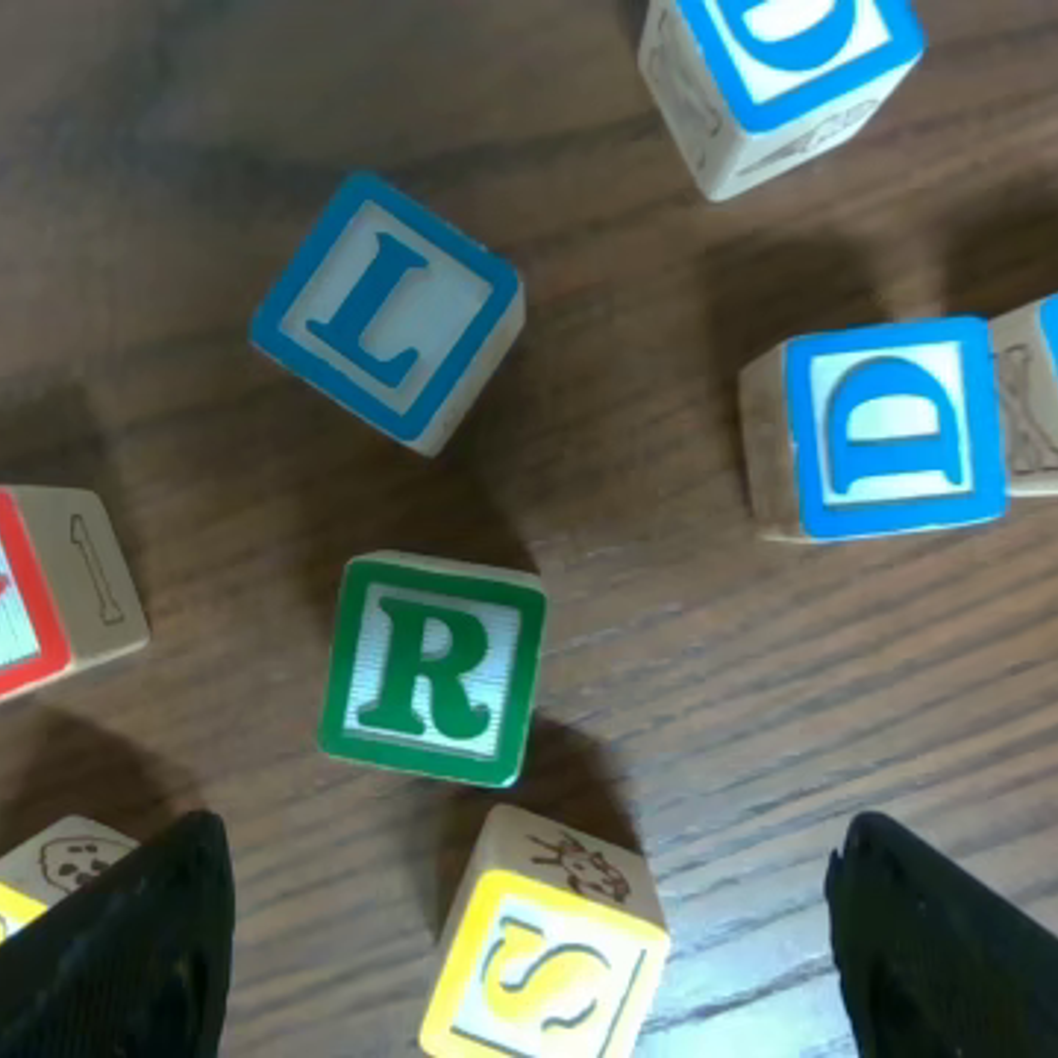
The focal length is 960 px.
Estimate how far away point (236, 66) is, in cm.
16.9
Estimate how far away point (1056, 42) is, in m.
0.168
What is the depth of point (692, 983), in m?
0.169
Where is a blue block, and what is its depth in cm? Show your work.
Position in the image: (891, 412)
Edge pixels: (882, 326), (908, 530)
Apparent size = √((908 − 882)² + (530 − 326)²) = 206 px
Actual size ≈ 3.0 cm
Depth = focal length × actual size ÷ apparent size = 960 × 3.0 ÷ 206 = 14.0 cm
